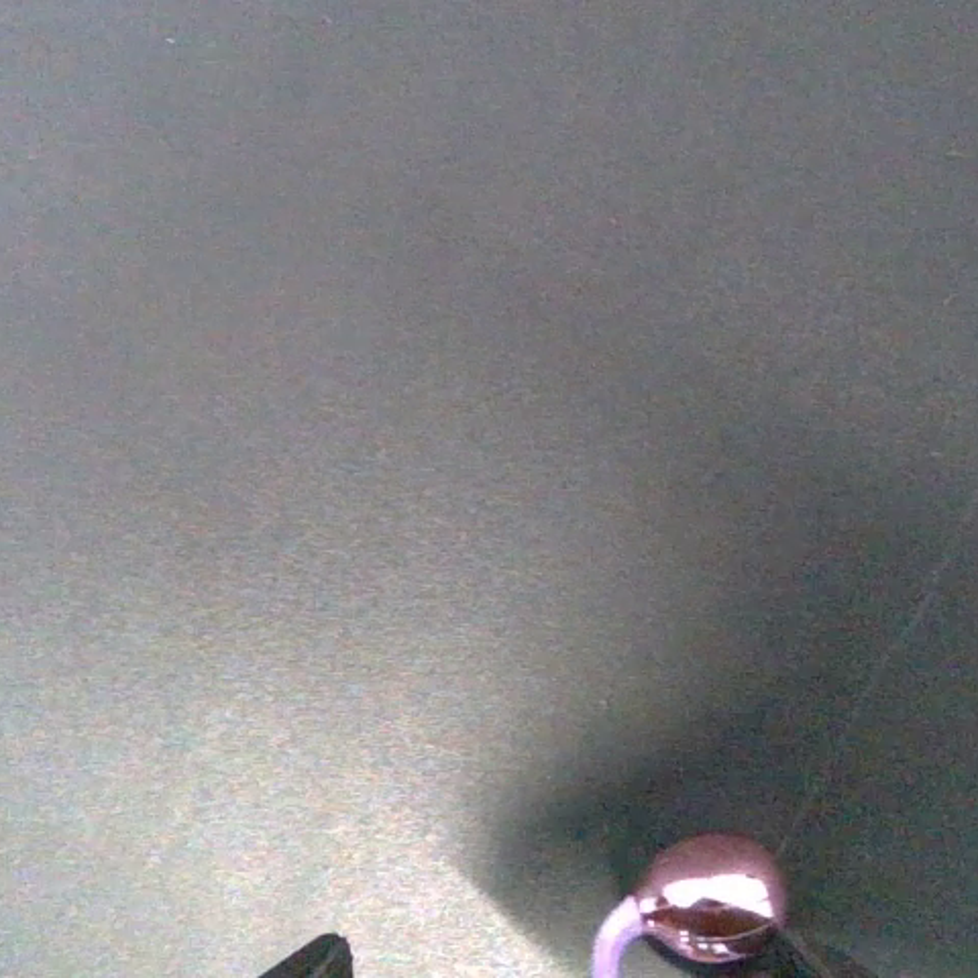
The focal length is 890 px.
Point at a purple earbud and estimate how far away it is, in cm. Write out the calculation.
Position in the image: (703, 905)
Edge pixels: (612, 912), (786, 889)
Apparent span = √((786 − 612)² + (912 − 889)²) = 176 px
Actual span ≈ 2.4 cm
Depth = focal length × actual span / apparent span = 890 × 2.4 / 176 = 12.1 cm
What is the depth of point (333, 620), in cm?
14.2
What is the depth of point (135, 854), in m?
0.148
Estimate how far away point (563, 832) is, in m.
0.128
